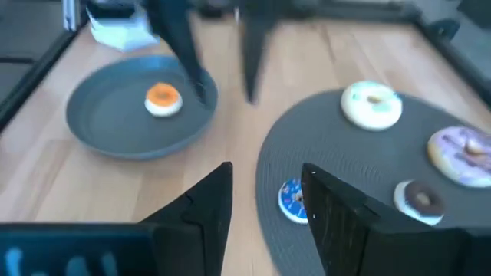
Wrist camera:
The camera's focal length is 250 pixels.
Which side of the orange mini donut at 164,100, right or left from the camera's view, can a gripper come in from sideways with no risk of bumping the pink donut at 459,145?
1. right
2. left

2. left

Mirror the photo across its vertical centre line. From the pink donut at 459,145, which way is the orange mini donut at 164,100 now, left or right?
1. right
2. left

1. right

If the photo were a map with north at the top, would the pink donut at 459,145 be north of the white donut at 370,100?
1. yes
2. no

2. no

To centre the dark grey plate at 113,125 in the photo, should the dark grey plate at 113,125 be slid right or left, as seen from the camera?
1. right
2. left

1. right

